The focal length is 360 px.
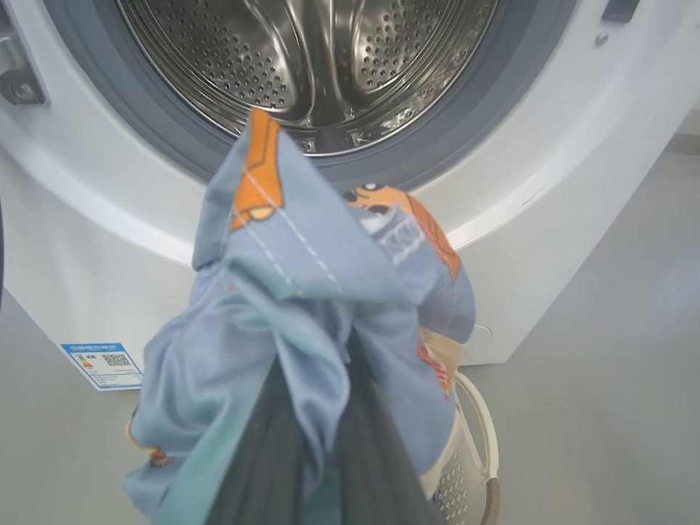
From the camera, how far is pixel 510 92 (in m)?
0.26

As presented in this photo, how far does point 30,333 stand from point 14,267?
30.7 centimetres

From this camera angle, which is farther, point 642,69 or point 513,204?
point 513,204

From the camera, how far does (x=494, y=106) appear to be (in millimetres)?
268

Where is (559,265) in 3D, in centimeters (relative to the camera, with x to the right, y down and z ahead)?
(22.3, 0.3, 39.3)

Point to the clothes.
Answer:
(302, 307)

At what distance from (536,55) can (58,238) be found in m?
0.38

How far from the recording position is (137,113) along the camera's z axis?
229mm

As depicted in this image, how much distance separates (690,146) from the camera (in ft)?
4.15

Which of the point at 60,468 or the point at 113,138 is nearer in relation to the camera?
the point at 113,138

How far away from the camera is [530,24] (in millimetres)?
234

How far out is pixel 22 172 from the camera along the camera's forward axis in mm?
229

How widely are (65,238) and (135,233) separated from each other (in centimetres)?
5.2

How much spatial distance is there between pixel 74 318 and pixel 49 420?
0.20m

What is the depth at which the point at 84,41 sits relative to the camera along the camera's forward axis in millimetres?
193

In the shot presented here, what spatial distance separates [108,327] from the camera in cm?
35.4

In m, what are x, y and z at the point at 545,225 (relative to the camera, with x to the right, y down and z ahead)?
(0.182, -0.034, 0.346)

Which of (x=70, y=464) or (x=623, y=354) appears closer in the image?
(x=70, y=464)
